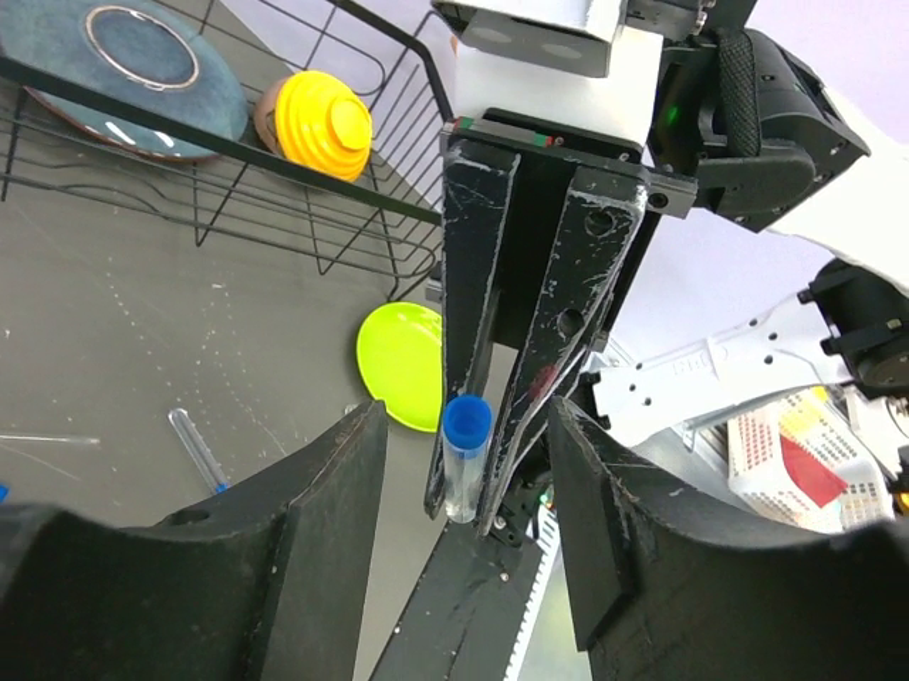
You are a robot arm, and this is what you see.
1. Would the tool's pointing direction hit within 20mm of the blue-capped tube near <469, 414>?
yes
